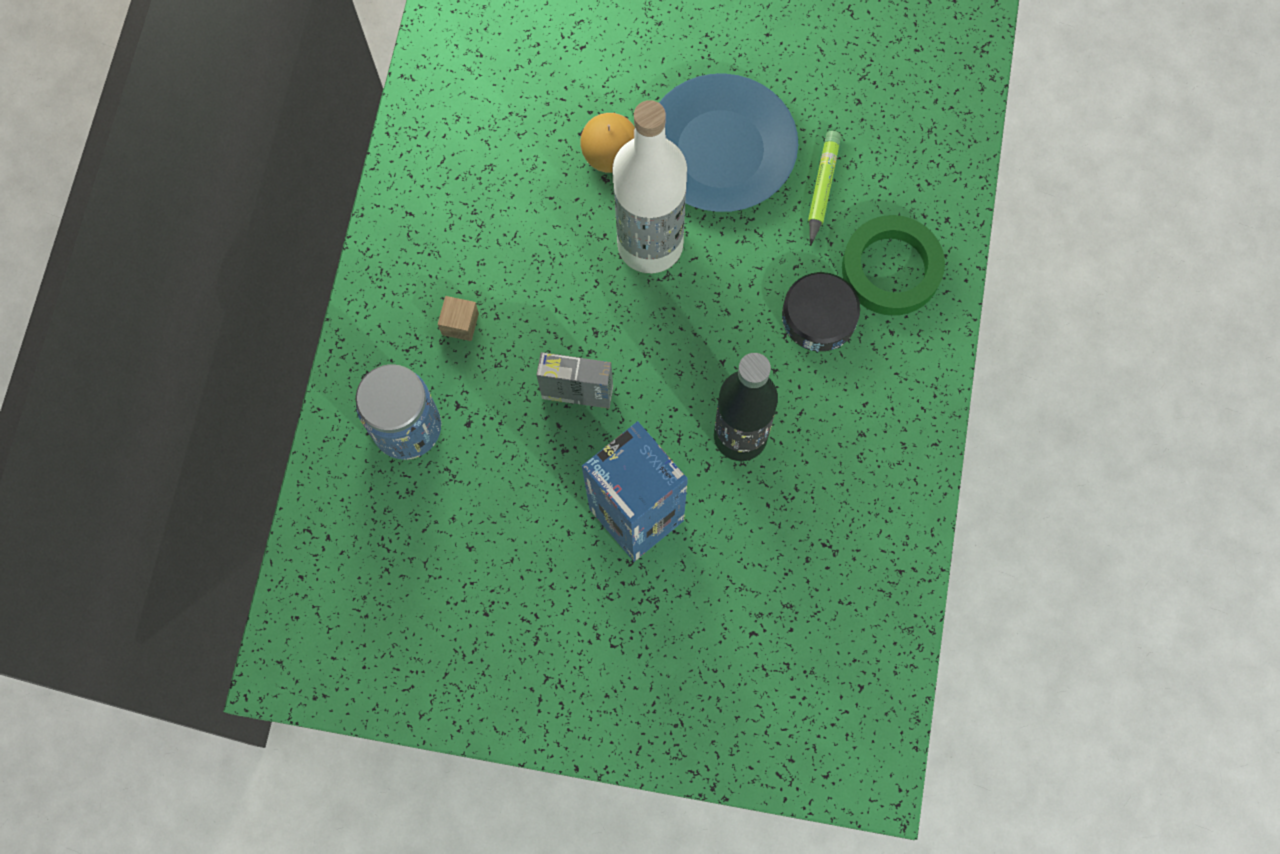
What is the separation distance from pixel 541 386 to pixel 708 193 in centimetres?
31.1

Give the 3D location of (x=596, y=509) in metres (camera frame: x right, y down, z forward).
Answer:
(-0.046, 0.087, 1.535)

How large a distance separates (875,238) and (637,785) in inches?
26.16

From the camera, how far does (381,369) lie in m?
1.515

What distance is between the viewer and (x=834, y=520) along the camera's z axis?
158.0cm

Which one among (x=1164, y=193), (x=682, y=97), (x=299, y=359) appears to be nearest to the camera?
(x=682, y=97)

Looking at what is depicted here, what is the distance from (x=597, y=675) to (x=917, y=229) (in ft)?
2.019

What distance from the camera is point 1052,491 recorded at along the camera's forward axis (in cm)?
239.6

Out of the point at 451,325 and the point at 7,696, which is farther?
the point at 7,696

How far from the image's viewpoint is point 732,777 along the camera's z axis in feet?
4.933

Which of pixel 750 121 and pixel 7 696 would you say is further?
pixel 7 696

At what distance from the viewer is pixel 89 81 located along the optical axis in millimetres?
2628

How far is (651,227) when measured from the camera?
5.062 ft

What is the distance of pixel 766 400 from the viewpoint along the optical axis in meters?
1.445

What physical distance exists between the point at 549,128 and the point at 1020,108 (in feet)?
3.932

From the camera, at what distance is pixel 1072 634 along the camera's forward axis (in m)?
2.329

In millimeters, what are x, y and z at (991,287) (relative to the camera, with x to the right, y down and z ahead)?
(604, -240, 2499)
